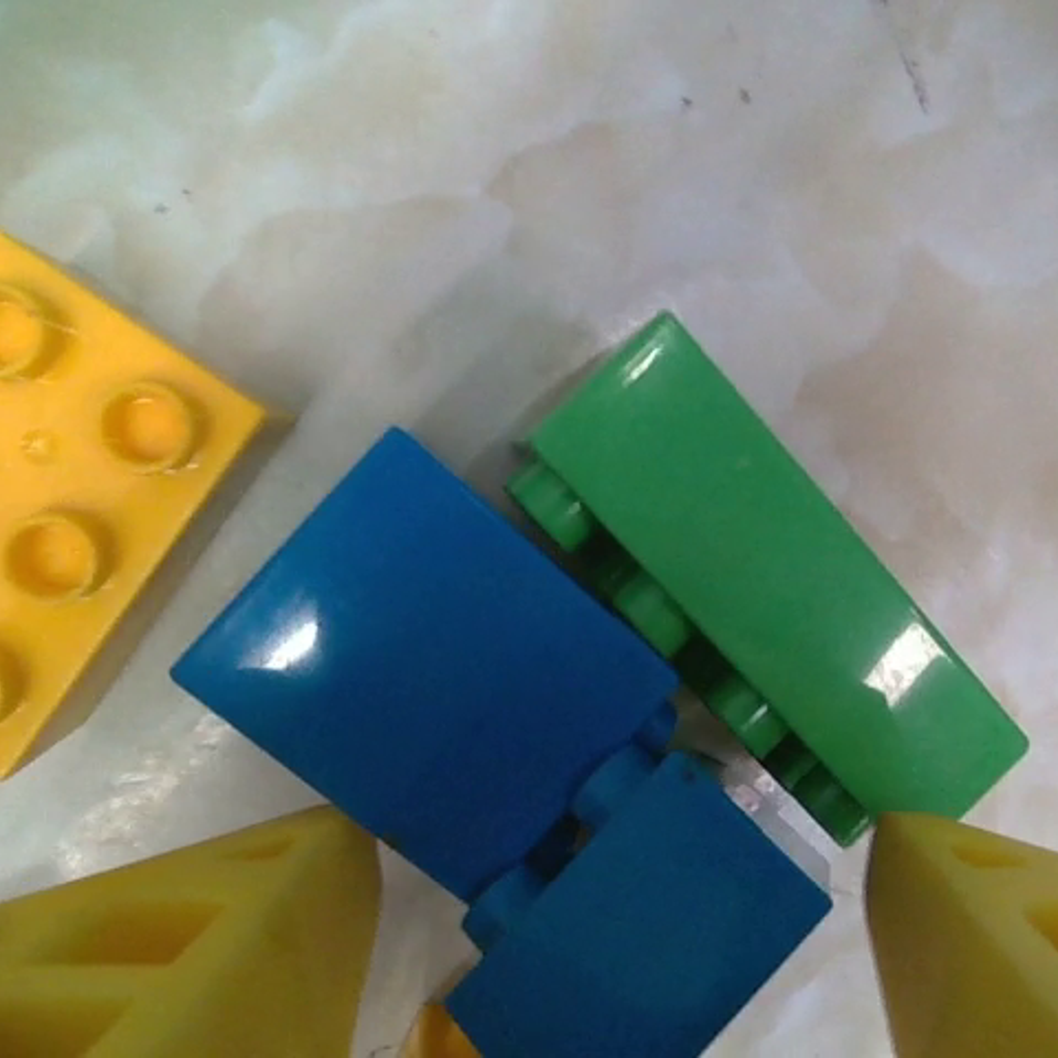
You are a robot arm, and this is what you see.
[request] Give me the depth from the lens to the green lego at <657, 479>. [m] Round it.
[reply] 0.09 metres.
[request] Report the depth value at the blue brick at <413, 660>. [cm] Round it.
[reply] Looks like 8 centimetres.
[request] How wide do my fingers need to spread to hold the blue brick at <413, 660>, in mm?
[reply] Probably around 37 millimetres.
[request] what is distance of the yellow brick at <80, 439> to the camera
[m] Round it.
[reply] Close to 0.09 metres.
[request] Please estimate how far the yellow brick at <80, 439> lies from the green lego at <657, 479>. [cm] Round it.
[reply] Best guess: 6 centimetres.
